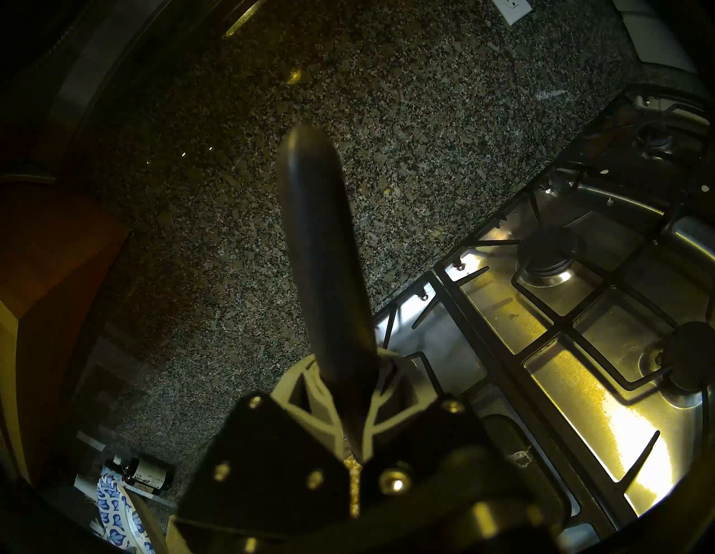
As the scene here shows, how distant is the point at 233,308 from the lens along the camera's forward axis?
0.544 m

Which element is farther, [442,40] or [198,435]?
[198,435]

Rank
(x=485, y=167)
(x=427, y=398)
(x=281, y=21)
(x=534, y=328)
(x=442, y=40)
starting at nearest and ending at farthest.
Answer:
(x=427, y=398) < (x=534, y=328) < (x=281, y=21) < (x=442, y=40) < (x=485, y=167)

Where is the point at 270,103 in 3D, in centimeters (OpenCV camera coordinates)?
(-12.5, -26.1, 38.8)

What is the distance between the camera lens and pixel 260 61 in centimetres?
35.7

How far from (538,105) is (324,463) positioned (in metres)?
0.624

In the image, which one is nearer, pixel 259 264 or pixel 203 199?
pixel 203 199

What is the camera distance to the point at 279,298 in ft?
1.799

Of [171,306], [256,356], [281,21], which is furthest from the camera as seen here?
[256,356]

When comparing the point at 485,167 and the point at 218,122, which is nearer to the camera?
the point at 218,122

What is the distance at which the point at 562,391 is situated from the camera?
257mm

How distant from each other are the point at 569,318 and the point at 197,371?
717mm

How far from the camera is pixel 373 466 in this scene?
0.061 metres

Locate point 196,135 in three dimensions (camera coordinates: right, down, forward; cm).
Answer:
(-24.5, -21.8, 39.1)

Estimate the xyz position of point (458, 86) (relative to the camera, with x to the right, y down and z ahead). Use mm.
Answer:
(173, -311, 409)

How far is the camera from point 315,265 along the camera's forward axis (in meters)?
0.079

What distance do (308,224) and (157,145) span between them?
473mm

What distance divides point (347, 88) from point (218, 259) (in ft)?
1.198

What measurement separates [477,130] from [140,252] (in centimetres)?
64.6

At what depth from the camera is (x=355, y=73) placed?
384mm

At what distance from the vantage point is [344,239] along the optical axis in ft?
0.259

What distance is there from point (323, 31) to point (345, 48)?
4.0 cm

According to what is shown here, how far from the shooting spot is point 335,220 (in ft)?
0.252
